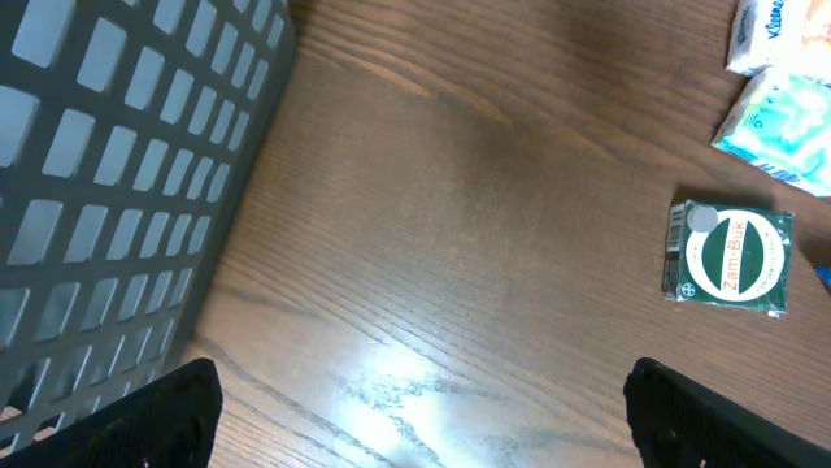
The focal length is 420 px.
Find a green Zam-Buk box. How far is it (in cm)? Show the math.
Pixel: (729, 241)
Endpoints: (722, 305), (735, 206)
Apparent size = sqrt((735 - 722)^2 + (305 - 206)^2) = 100 px
True size: about 6.0 cm
Distance from the camera = focal length * true size / apparent size = 420 * 6.0 / 100 = 25.2 cm
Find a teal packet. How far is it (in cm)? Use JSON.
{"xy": [774, 131], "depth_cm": 25.2}
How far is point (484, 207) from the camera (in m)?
0.301
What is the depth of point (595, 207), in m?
0.291
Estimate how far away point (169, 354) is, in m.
0.294
